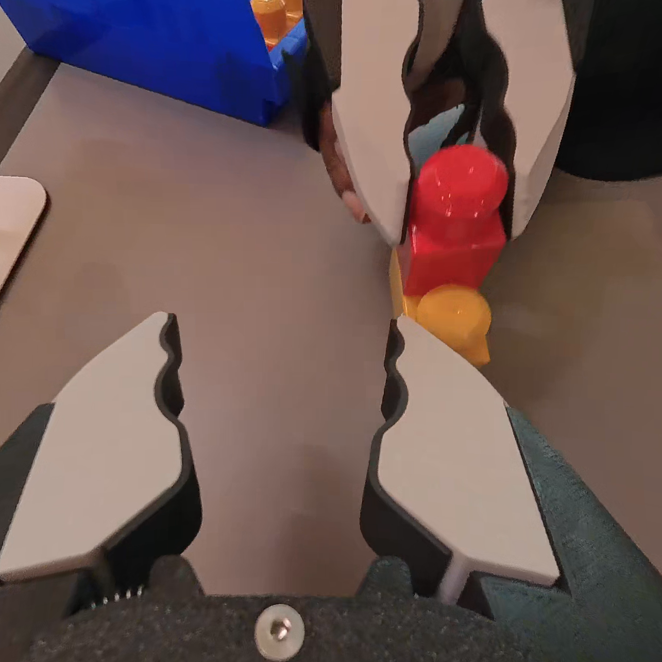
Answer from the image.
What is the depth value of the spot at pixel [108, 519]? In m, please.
0.060
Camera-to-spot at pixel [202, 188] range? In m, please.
0.293
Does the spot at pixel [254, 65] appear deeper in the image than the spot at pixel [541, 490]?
yes
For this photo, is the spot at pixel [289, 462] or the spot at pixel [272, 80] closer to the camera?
spot at pixel [289, 462]
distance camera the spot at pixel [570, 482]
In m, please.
0.077
